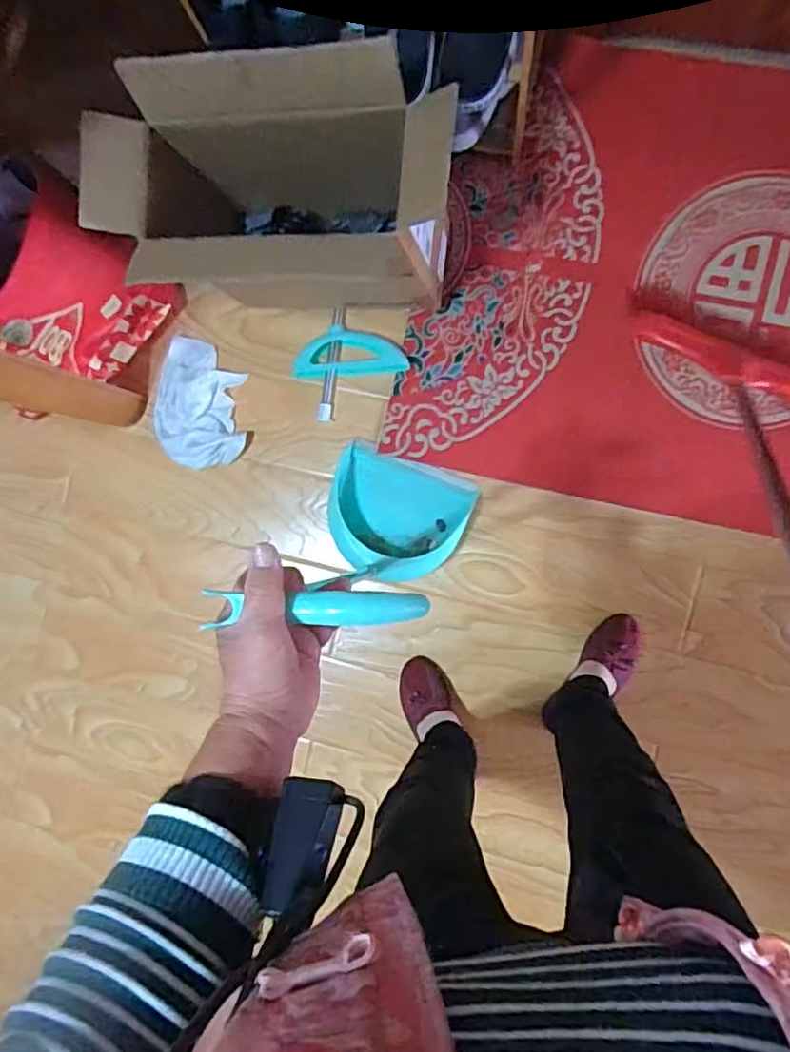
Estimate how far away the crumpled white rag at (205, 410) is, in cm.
116.4
